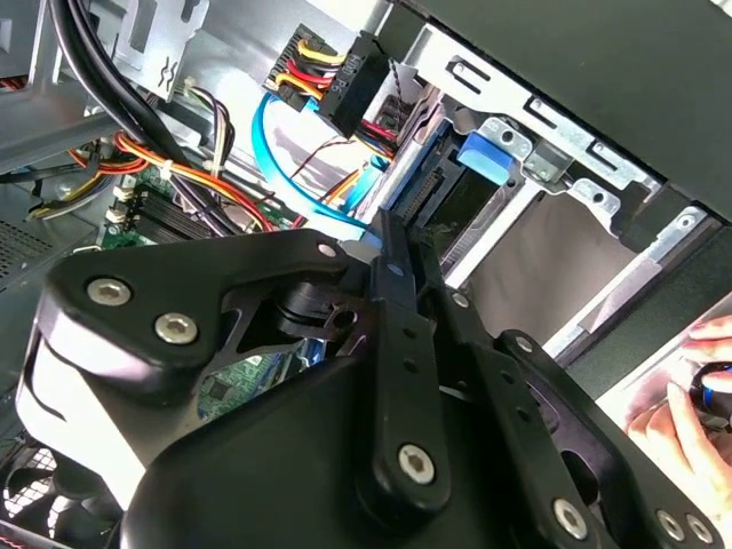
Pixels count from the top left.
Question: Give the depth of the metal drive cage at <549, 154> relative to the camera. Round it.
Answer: 5 inches.

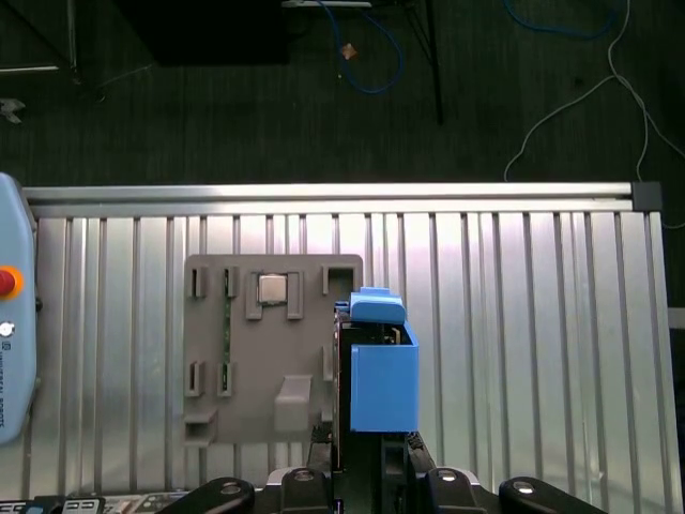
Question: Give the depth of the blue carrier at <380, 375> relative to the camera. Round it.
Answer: 5 inches.

